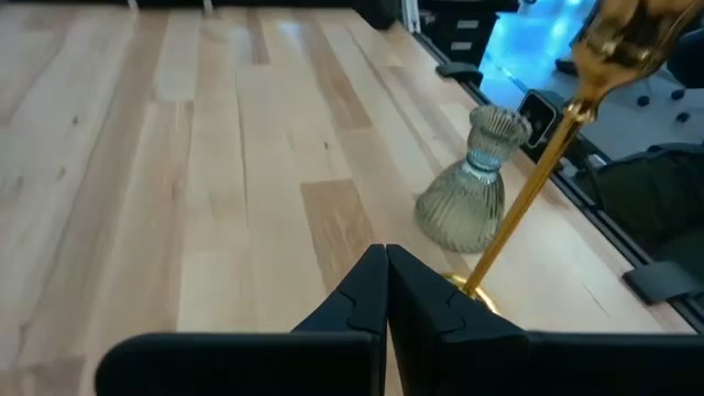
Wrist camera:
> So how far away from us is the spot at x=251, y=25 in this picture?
The spot at x=251, y=25 sits about 552mm away.
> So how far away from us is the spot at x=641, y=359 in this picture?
The spot at x=641, y=359 sits about 35mm away.
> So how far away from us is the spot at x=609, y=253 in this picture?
The spot at x=609, y=253 sits about 284mm away.
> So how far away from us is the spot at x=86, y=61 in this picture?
The spot at x=86, y=61 sits about 424mm away.
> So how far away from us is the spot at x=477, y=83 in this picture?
The spot at x=477, y=83 sits about 489mm away.
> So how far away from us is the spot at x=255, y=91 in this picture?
The spot at x=255, y=91 sits about 411mm away.
